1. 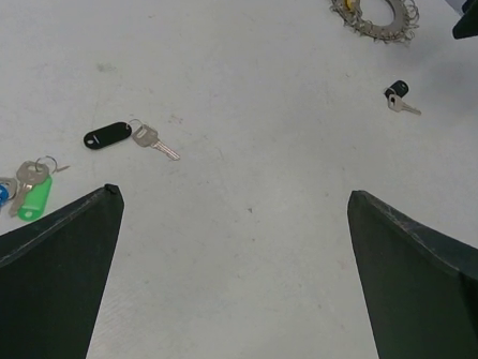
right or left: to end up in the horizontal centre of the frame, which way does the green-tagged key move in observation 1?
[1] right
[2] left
[1]
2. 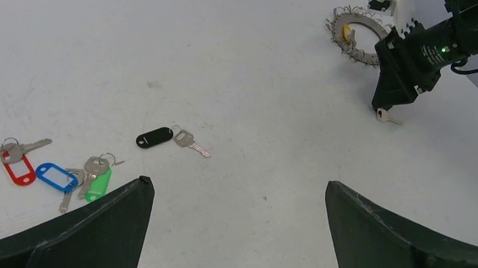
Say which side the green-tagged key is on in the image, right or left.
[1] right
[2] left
[2]
